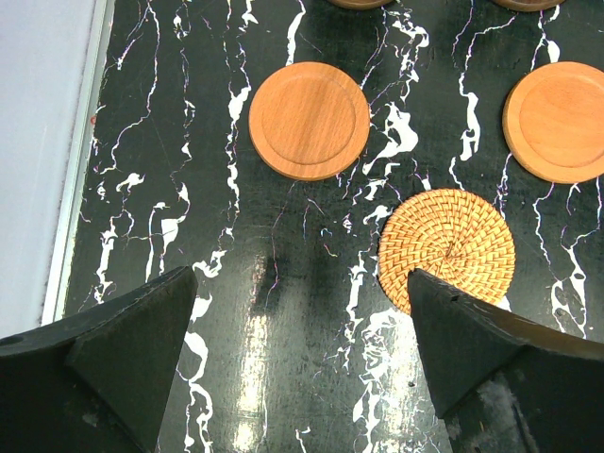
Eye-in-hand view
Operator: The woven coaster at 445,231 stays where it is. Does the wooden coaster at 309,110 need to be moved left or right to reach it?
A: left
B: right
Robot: B
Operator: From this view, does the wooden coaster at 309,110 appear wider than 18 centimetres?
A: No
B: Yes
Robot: A
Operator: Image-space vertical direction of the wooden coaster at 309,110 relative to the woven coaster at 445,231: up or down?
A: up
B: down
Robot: A
